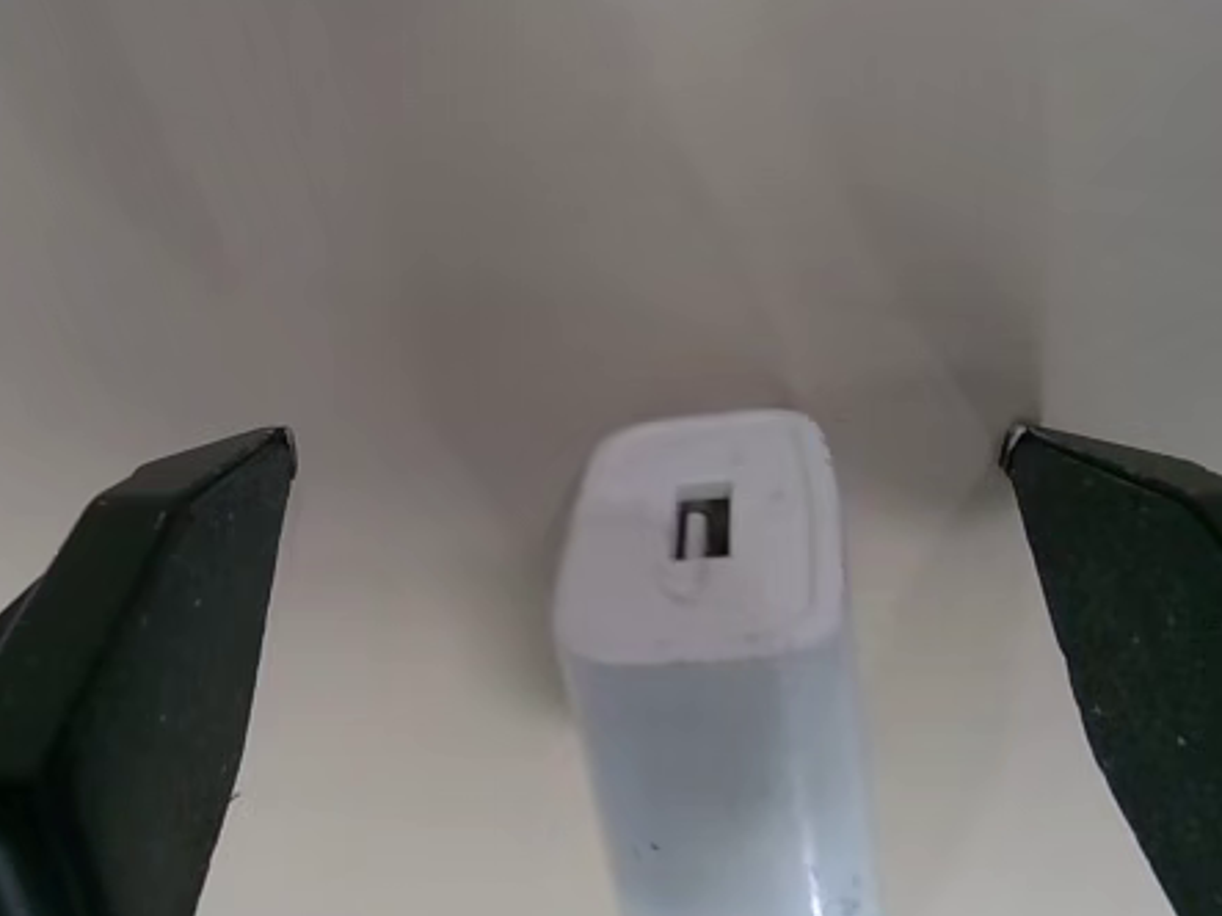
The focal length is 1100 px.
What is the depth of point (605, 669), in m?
0.09
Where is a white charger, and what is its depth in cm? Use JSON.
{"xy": [704, 641], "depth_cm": 8.5}
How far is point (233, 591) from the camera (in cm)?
8.7
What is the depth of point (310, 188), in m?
0.11
